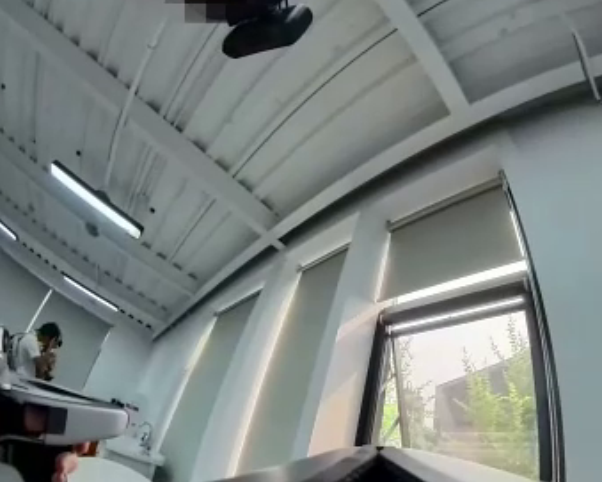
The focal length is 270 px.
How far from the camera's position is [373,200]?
5.354ft

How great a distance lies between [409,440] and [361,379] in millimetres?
396

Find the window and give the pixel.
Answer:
(478, 393)

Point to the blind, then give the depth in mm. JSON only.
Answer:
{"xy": [453, 244], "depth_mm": 1134}

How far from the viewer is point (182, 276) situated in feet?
12.218

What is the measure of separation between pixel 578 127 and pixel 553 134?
113mm

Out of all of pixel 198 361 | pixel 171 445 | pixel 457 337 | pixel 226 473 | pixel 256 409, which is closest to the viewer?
pixel 457 337

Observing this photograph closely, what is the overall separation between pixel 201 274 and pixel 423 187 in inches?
118.03

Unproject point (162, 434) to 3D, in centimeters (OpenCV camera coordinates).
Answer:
(-165.1, 193.9, 243.2)

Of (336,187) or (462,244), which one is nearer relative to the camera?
(462,244)

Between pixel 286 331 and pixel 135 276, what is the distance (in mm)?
3548

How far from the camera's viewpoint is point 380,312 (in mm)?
1247

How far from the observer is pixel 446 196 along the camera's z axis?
1.365m

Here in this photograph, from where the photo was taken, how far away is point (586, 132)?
70.9 cm

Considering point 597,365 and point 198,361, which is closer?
point 597,365

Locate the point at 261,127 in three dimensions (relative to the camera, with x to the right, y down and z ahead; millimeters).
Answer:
(-279, -767, 1901)

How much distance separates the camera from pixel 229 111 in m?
1.901

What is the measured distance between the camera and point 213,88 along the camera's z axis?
1.820 m

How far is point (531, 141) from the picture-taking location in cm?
91.9
